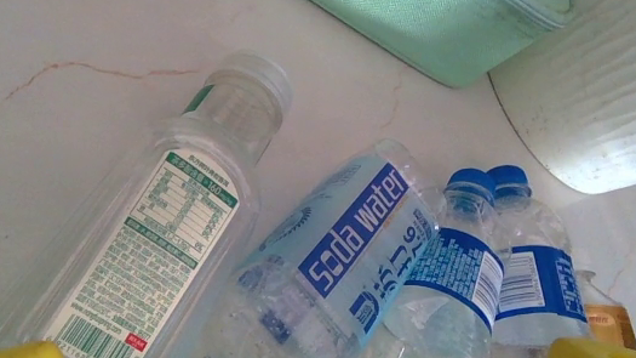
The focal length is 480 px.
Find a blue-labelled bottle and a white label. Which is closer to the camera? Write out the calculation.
Blue-labelled bottle: at (542, 308), depth ~ 25.5 cm
White label: at (124, 300), depth ~ 13.7 cm
Depths: 13.7 < 25.5
Answer: white label
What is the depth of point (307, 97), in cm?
28.7
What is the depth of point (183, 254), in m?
0.15
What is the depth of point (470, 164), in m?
0.36
